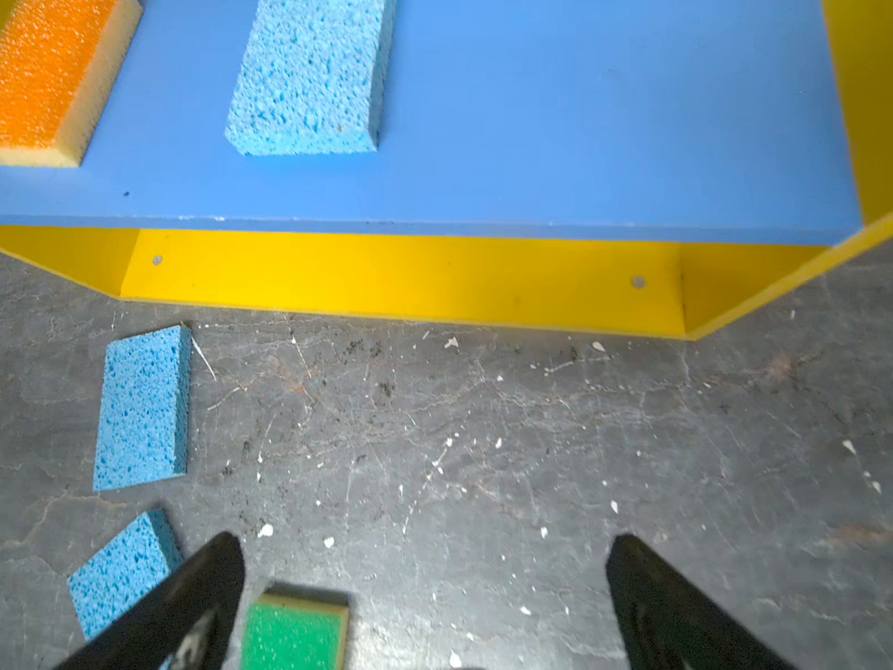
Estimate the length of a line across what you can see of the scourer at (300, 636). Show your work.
Actual size ≈ 7.0 cm
Endpoints: (245, 630), (345, 641)
Size in pixels = √((345 − 245)² + (641 − 630)²) = 101 px
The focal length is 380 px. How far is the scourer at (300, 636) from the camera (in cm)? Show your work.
Distance = focal length × actual size ÷ size in pixels = 380 × 7.0 ÷ 101 = 26.3 cm
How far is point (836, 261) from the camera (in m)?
0.16
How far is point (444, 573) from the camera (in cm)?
26.0
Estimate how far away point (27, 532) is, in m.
0.32
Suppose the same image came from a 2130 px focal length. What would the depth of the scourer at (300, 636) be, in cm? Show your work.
Distance = focal length × actual size ÷ size in pixels = 2130 × 7.0 ÷ 101 = 147.6 cm
